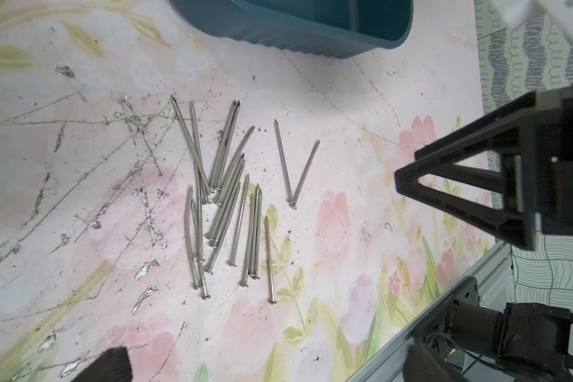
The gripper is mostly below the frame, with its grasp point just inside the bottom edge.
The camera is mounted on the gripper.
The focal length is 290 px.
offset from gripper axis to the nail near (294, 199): Right: 0.027 m, then down: 0.043 m.
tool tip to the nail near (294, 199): 0.200 m.
